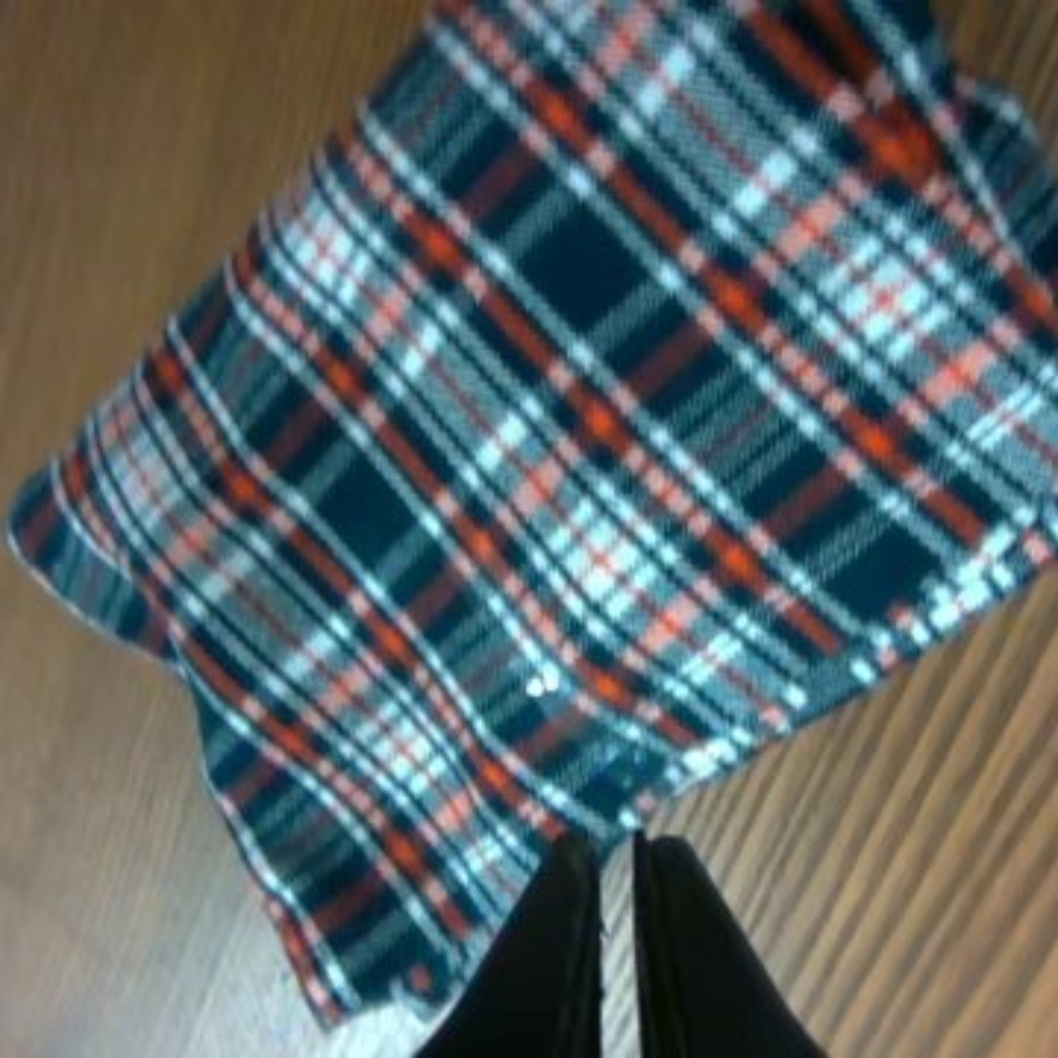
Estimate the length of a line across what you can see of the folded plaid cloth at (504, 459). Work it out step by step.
Physical size ≈ 22.5 cm
Edges: (189, 684), (1013, 98)
Size in pixels = √((1013 - 189)² + (684 - 98)²) = 1011 px
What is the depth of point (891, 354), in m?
0.177
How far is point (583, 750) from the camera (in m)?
0.209
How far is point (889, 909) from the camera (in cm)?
23.4
